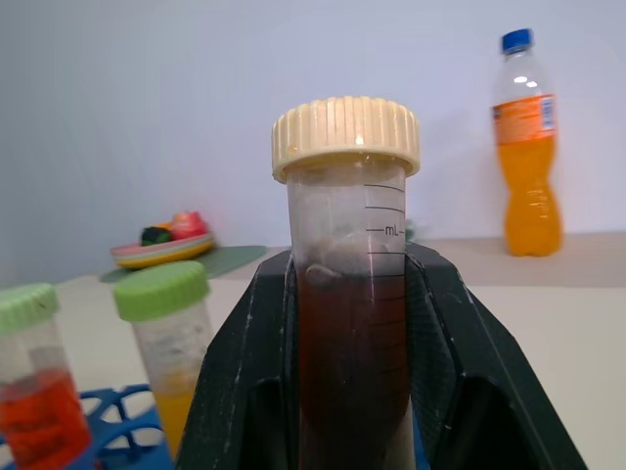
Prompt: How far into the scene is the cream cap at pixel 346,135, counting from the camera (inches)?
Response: 3.0 in.

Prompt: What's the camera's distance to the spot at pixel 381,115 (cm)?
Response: 7.8 cm.

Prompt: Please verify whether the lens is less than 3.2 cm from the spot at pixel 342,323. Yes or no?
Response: No.

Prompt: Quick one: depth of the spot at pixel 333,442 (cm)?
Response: 8.1 cm.

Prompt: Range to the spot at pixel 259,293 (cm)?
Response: 7.6 cm.

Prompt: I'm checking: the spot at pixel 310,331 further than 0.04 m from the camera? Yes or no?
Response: Yes.

